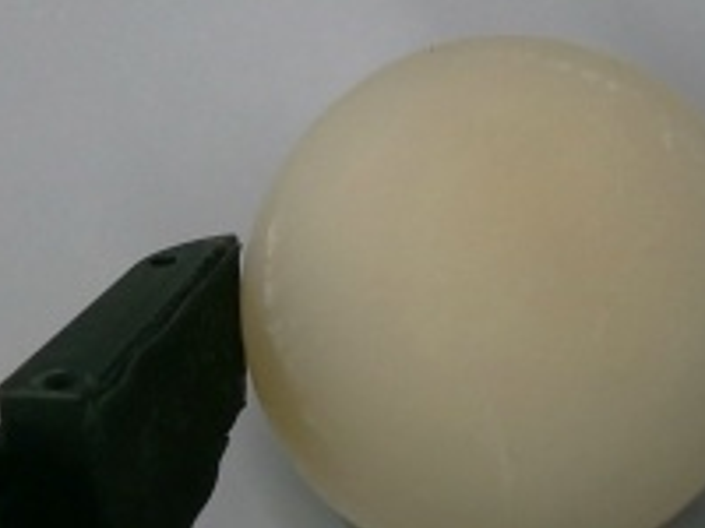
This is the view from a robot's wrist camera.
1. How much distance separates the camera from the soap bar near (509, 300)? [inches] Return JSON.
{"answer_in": 3.5}
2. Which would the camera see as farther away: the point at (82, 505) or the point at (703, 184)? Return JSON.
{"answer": "point at (703, 184)"}
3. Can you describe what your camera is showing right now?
A dark gripper finger reaches in from the left beside a large, round, cream-colored object that looks like a bar of soap, on a plain pale grey surface.
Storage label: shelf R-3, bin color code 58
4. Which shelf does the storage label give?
Shelf R-3
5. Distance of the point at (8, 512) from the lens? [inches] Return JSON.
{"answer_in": 2.7}
